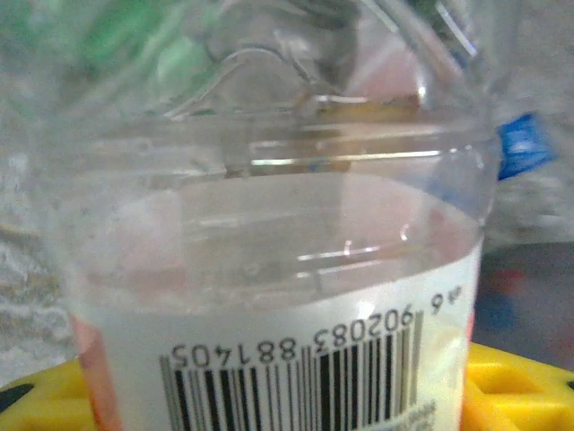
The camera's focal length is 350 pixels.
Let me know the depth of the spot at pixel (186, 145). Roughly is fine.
211 millimetres

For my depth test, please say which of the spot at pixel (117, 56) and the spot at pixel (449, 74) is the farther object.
the spot at pixel (449, 74)

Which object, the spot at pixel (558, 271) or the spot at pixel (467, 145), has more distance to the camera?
the spot at pixel (467, 145)

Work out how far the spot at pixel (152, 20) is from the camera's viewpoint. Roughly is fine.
217 millimetres

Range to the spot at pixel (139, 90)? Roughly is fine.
217 millimetres

